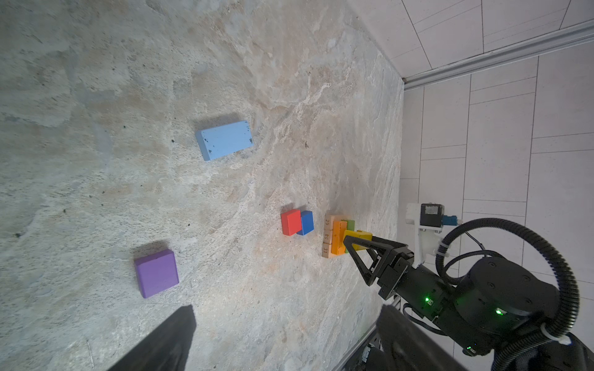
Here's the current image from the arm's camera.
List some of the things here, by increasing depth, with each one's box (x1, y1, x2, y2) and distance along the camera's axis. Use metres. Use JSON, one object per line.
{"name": "purple block", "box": [135, 249, 179, 298], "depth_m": 0.184}
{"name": "blue block", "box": [196, 121, 253, 161], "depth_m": 0.217}
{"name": "red block", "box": [281, 209, 302, 236], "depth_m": 0.308}
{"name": "blue block", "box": [297, 211, 314, 235], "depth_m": 0.335}
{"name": "wooden block", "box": [324, 214, 346, 230], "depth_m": 0.389}
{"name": "wooden block", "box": [322, 243, 336, 258], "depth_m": 0.391}
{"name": "wooden block", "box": [323, 230, 332, 244], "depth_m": 0.394}

